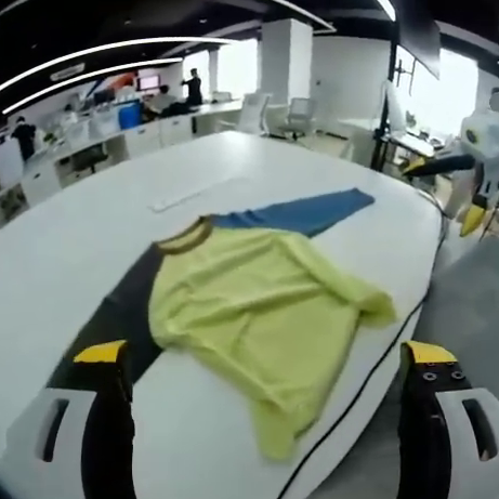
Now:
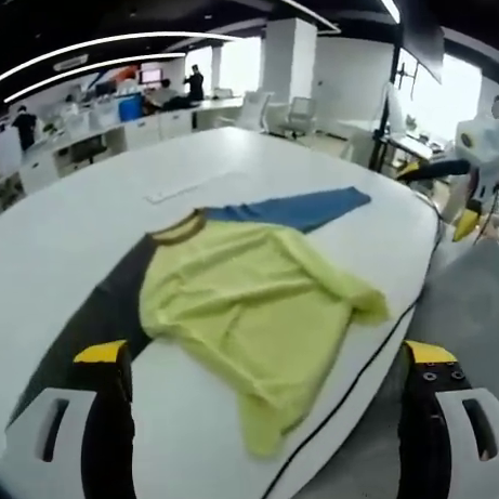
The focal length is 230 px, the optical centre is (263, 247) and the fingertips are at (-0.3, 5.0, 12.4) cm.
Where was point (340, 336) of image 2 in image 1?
[348, 339]
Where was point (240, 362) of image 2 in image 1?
[251, 369]
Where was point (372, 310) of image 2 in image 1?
[379, 311]
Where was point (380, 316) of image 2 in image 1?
[387, 318]
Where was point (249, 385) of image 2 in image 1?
[261, 391]
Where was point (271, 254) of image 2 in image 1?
[277, 259]
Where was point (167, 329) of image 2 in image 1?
[177, 339]
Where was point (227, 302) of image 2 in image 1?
[237, 310]
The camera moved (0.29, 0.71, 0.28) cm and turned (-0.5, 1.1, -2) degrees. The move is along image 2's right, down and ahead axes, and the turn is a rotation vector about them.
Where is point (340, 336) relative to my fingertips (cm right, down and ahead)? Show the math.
Match in image 1: (348, 339)
Lens distortion: too large to triangulate
Estimated depth ≈ 26.1 cm
Right of the camera ≈ 9.6 cm
Down from the camera ≈ 11.0 cm
From the fingertips = (right, down, depth) - fingertips = (9.6, 11.0, 26.1) - (-0.3, 5.0, 12.4) = (9.9, 6.0, 13.7) cm
Between the fingers? no
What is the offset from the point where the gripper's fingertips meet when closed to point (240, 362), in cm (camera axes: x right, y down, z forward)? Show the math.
Match in image 1: (251, 369)
Lens distortion: too large to triangulate
Estimated depth ≈ 23.7 cm
Right of the camera ≈ -2.6 cm
Down from the camera ≈ 13.0 cm
From the fingertips = (right, down, depth) - fingertips = (-2.6, 13.0, 23.7) - (-0.3, 5.0, 12.4) = (-2.3, 8.0, 11.3) cm
Between the fingers? no
